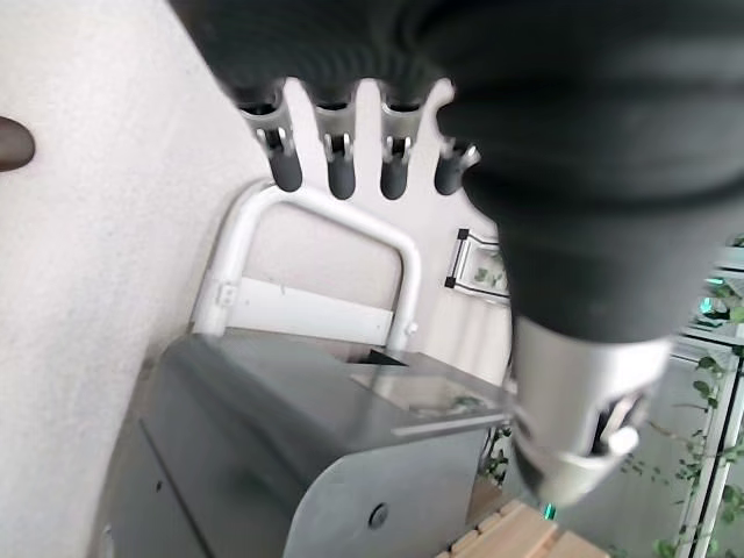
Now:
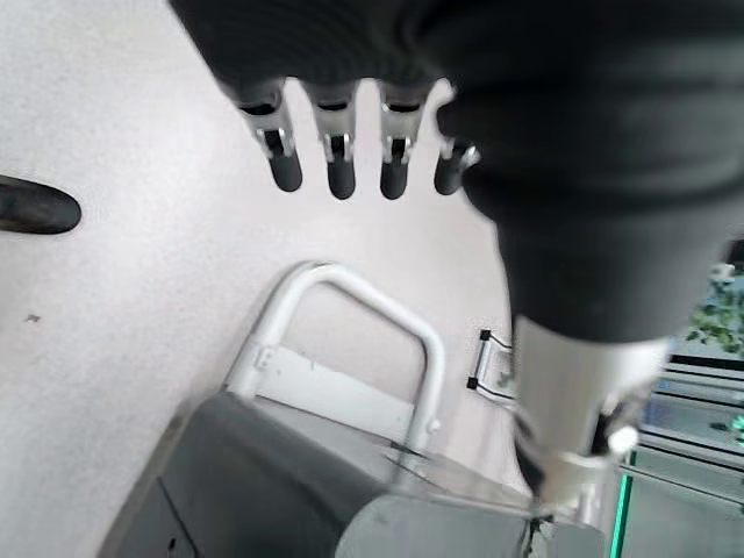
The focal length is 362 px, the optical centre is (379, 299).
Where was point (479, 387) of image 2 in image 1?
[457, 285]
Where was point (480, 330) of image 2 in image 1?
[458, 229]
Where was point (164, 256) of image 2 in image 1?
[82, 193]
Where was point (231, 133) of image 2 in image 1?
[125, 14]
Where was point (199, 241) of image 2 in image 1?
[119, 168]
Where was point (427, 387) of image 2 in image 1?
[403, 294]
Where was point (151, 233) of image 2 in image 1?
[57, 166]
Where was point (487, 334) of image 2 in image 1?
[465, 233]
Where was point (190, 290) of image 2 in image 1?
[124, 228]
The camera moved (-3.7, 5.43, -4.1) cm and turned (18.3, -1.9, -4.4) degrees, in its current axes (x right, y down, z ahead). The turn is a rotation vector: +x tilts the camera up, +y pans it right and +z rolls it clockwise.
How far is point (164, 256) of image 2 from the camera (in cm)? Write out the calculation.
Match in image 1: (82, 193)
Lens distortion: small
With the camera's turn undone = (82, 193) rotated by (-18.3, 1.9, 4.4) degrees = (119, 292)
Shift in x = 119 - 164 = -45 px
Pixels from centre = 119 - 379 = -260 px
Depth = (focal length × move right - pixels from centre × move ahead) / shift = (362 × (-3.7) - (-260) × (-4.1)) / (-45) = (-1339.4 - 1066) / (-45) = -2405.4 / (-45) = 53.5 cm
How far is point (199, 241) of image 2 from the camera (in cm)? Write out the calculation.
Match in image 1: (119, 168)
Lens distortion: small
With the camera's turn undone = (119, 168) rotated by (-18.3, 1.9, 4.4) degrees = (159, 273)
Shift in x = 159 - 199 = -40 px
Pixels from centre = 159 - 379 = -220 px
Depth = (focal length × move right - pixels from centre × move ahead) / shift = (362 × (-3.7) - (-220) × (-4.1)) / (-40) = (-1339.4 - 902) / (-40) = -2241.4 / (-40) = 56.0 cm
